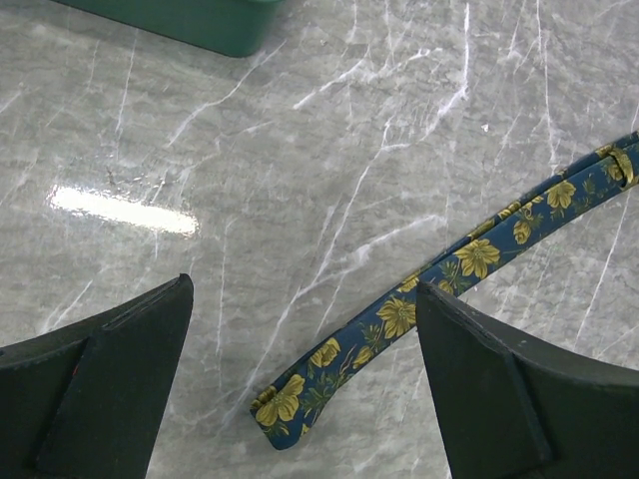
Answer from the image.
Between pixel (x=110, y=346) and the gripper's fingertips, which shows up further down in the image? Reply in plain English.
Pixel (x=110, y=346) is further down in the image.
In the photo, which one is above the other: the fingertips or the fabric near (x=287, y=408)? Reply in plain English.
In the photo, the fingertips are above the fabric near (x=287, y=408).
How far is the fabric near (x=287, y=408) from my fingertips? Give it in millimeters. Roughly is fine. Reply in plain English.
Something like 145 mm.
